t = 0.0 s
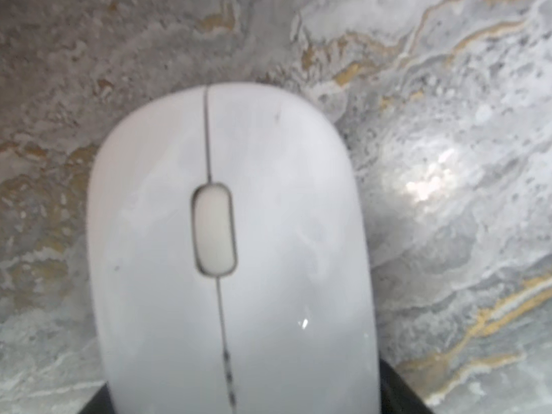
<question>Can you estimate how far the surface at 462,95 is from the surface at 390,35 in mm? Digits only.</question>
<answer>19</answer>
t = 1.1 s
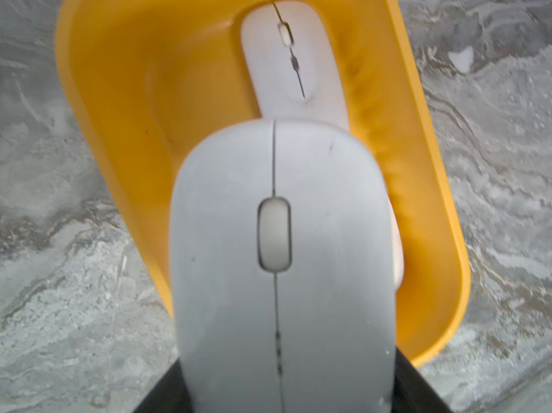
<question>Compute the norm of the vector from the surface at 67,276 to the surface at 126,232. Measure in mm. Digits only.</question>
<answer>51</answer>
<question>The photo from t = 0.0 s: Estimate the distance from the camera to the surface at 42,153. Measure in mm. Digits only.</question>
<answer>82</answer>
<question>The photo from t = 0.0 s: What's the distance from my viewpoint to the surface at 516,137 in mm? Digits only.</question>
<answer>74</answer>
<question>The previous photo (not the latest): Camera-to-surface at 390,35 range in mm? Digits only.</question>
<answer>68</answer>
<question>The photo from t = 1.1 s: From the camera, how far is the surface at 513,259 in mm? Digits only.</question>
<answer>224</answer>
